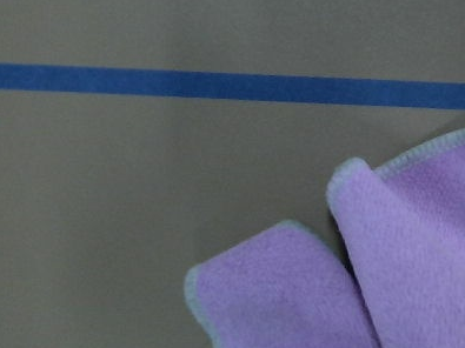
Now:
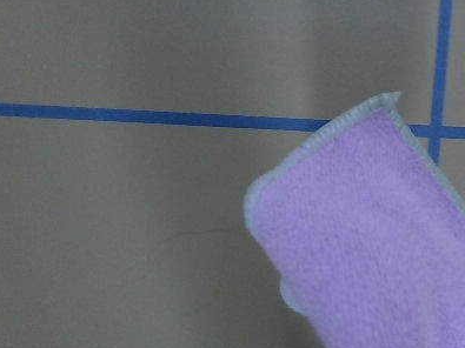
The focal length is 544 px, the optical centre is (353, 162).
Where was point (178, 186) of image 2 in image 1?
[247, 225]
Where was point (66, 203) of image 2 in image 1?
[32, 256]
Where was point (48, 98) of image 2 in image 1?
out of view
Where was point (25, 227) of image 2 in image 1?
out of view
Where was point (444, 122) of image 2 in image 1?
out of view
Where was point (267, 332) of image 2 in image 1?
out of view
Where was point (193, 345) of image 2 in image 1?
out of view
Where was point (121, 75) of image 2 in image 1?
out of view
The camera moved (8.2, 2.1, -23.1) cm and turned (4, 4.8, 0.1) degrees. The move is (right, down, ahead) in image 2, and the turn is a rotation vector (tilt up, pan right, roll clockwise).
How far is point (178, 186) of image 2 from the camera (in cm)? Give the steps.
Match in image 1: (247, 225)
Lens distortion: small
With the camera's turn undone = (247, 225) rotated by (-4, -4.8, -0.1) degrees = (198, 266)
Disparity in y = 266 - 186 = 80 px
Pixels from centre = 266 - 162 = 104 px
Depth = (focal length × move down - pixels from centre × move ahead) / disparity = (544 × 2.1 - 104 × (-23.1)) / 80 = (1142.4 - (-2402.4)) / 80 = 3544.8 / 80 = 44.3 cm
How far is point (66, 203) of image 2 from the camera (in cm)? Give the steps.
Match in image 1: (32, 256)
Lens distortion: small
With the camera's turn undone = (32, 256) rotated by (-4, -4.8, -0.1) degrees = (-38, 303)
Disparity in x = -38 - 66 = -104 px
Pixels from centre = -38 - 353 = -391 px
Depth = (focal length × move right - pixels from centre × move ahead) / disparity = (544 × 8.2 - (-391) × (-23.1)) / (-104) = (4460.8 - 9032.1) / (-104) = -4571.3 / (-104) = 44.0 cm
